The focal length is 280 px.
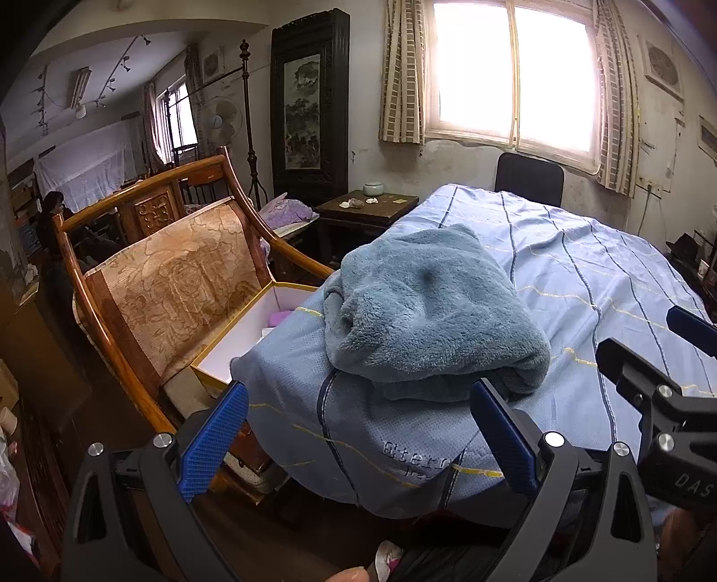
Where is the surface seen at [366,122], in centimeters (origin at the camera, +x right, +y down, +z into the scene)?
(4.5, -124.1, 160.0)

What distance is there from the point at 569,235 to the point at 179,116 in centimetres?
398.4

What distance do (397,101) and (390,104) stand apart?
0.155 feet

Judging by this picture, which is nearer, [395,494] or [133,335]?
[395,494]

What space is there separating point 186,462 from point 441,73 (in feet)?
6.61

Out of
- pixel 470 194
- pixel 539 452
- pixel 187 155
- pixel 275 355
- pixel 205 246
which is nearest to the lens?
pixel 539 452

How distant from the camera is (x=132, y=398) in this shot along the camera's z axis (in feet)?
1.15

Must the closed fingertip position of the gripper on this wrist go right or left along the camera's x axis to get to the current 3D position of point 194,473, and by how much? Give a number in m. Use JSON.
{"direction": "left", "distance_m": 0.050}

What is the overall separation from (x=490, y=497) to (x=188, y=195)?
3579mm

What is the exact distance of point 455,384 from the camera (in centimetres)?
20.0

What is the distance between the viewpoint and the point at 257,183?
214.2 cm

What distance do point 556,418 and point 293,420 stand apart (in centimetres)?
25.5

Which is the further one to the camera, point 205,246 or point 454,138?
point 454,138

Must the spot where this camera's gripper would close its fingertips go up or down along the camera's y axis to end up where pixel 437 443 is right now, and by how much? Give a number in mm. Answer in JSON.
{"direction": "down", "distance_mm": 73}

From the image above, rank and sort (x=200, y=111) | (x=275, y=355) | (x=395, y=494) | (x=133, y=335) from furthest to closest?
(x=200, y=111)
(x=133, y=335)
(x=275, y=355)
(x=395, y=494)

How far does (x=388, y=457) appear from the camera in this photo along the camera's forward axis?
0.643 feet

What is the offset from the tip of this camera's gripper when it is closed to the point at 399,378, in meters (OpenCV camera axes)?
(0.028, 0.017, 0.053)

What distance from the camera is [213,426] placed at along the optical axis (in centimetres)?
7.9

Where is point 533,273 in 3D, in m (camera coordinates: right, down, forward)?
(0.294, -0.050, 0.399)

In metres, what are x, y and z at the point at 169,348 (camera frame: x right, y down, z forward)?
(-0.459, 0.108, 0.544)

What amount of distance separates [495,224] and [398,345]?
555 millimetres

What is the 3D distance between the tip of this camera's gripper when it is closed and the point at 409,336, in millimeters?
59

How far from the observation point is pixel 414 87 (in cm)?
119.0

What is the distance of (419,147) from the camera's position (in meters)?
1.54

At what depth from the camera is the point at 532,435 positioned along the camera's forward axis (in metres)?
0.07

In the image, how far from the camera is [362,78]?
1.41 m

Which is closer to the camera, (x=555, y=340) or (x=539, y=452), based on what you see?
(x=539, y=452)
